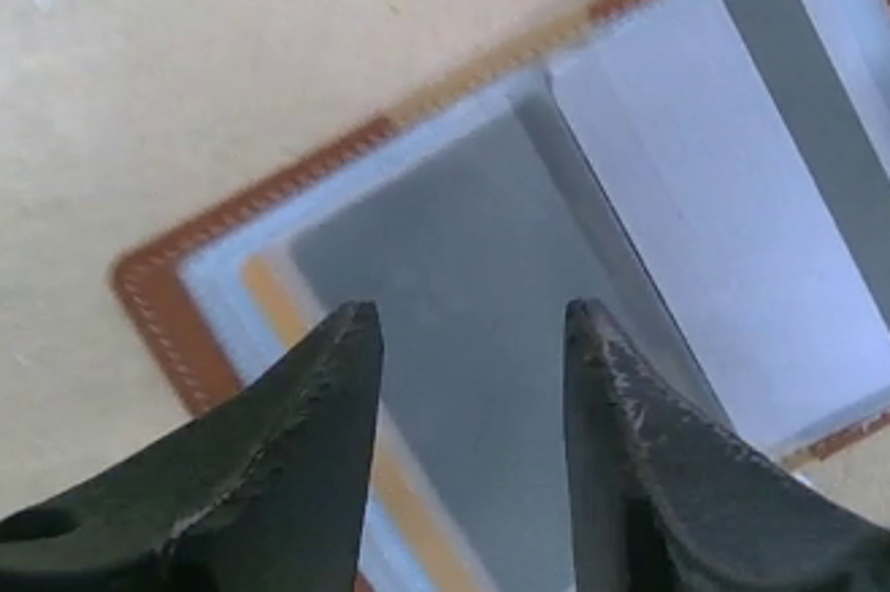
Prompt: After turning the image a quarter turn counterclockwise, would the grey card at (447, 233) sit above or below the striped card at (704, 168)?
Response: below

Prompt: Told to pick the object farther right in the photo, which should the robot choose: the striped card at (704, 168) or the grey card at (447, 233)?
Response: the striped card

